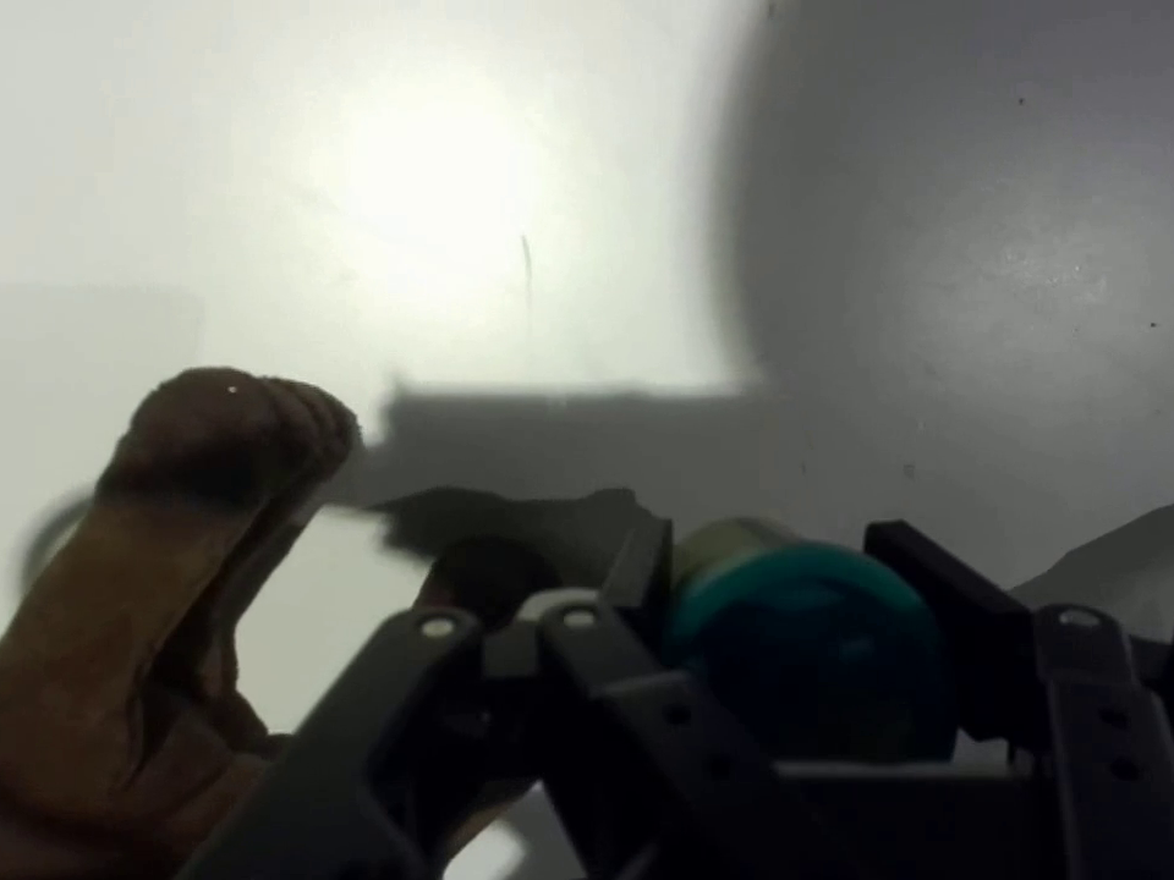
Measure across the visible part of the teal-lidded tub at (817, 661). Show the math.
Real size ≈ 4.5 cm
Edge pixels: (669, 610), (957, 692)
Size in the image = √((957 - 669)² + (692 - 610)²) = 299 px
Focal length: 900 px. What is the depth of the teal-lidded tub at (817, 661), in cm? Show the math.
Depth = focal length · real size / size in the image = 900 · 4.5 / 299 = 13.5 cm
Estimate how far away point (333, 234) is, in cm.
21.1
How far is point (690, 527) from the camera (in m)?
0.228
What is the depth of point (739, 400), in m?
0.224
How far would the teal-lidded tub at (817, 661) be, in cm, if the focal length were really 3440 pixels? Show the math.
Depth = focal length · real size / size in the image = 3440 · 4.5 / 299 = 51.8 cm
